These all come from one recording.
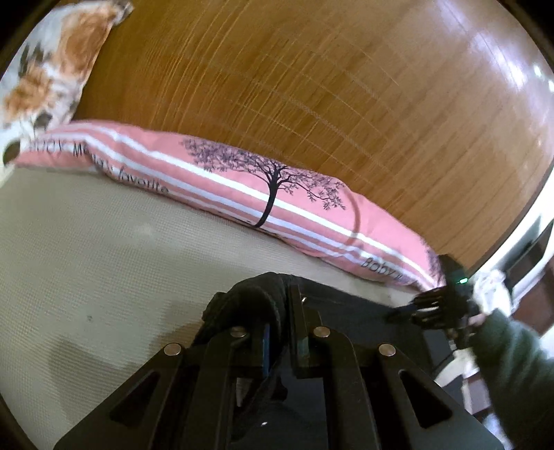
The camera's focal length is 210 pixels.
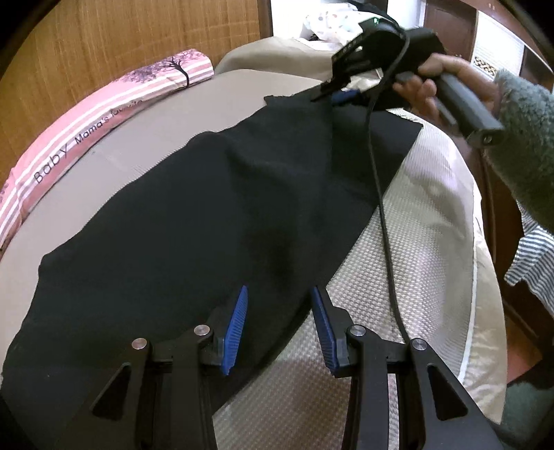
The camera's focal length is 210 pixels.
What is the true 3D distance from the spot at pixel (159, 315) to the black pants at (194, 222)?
3.1in.
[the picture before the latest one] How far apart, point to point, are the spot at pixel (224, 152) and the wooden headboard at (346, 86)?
10.0in.
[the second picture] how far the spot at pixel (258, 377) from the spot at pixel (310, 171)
6.8in.
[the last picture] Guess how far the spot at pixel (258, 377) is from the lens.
4.1in.
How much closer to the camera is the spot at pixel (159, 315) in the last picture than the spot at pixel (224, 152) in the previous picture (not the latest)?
5.4in.
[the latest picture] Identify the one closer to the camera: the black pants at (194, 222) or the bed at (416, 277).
The bed.
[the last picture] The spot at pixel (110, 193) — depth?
7.8in.
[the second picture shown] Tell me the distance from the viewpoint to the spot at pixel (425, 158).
8.8in.
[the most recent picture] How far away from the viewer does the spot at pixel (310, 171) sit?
7.6in.
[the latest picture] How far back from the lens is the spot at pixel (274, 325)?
4.7in.
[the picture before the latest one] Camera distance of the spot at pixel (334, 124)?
14.2in.
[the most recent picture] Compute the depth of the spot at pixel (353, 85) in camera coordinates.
20.3in.
